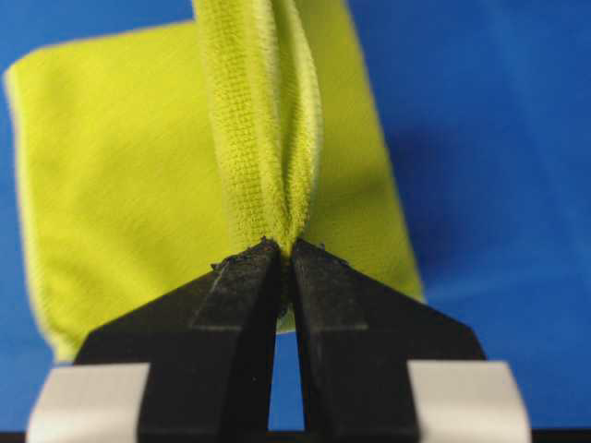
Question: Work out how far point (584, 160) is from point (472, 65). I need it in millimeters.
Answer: The 3D distance between point (584, 160) and point (472, 65) comes to 68 millimetres.

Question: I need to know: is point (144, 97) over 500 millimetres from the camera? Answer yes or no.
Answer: no

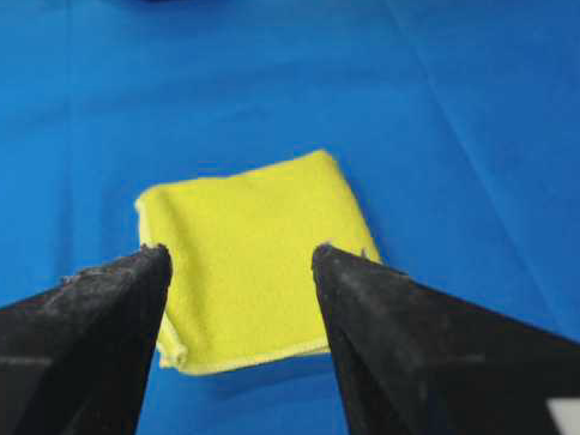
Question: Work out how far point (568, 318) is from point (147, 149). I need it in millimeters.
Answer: The 3D distance between point (568, 318) and point (147, 149) comes to 311 millimetres.

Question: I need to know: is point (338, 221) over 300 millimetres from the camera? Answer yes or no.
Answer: yes

